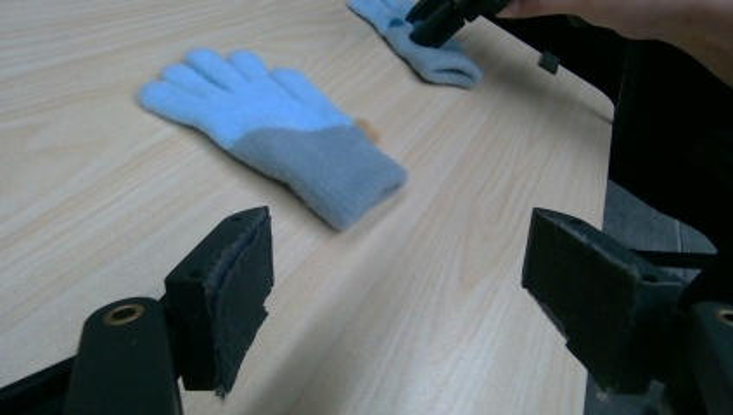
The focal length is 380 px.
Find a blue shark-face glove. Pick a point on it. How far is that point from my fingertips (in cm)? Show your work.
Where the fingertips would meet: at (398, 232), depth ≈ 11.4 cm
Blue shark-face glove: at (258, 108), depth ≈ 19.2 cm
Forward = object depth − fingertip depth = 19.2 − 11.4 = 7.8 cm
Right of the fingertips ≈ -6.5 cm
Down from the fingertips ≈ -5.8 cm
Total distance = √(forward² + right² + down²) = √(7.8² + (-6.5)² + (-5.8)²) = 11.7 cm
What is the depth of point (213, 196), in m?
0.164
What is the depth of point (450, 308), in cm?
17.0
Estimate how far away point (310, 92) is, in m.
0.217
